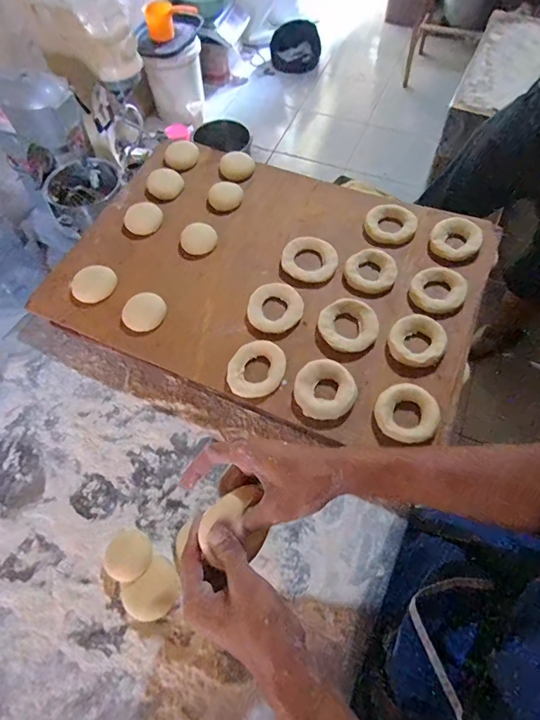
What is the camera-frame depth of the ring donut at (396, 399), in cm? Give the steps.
Opposite edges: (373, 413), (440, 413)
Physical size across the view: about 7.9 cm
Size in pixels = 440 - 373 = 67 px
Focal length: about 420 px
Depth = focal length * physical size / size in pixels = 420 * 7.9 / 67 = 49.5 cm
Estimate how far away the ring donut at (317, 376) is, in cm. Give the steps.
Opposite edges: (292, 391), (357, 391)
Physical size across the view: about 8.0 cm
Size in pixels = 357 - 292 = 65 px
Depth = focal length * physical size / size in pixels = 420 * 8.0 / 65 = 51.7 cm
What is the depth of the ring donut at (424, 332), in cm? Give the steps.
Opposite edges: (387, 341), (447, 341)
Physical size across the view: about 7.7 cm
Size in pixels = 447 - 387 = 60 px
Depth = focal length * physical size / size in pixels = 420 * 7.7 / 60 = 53.9 cm
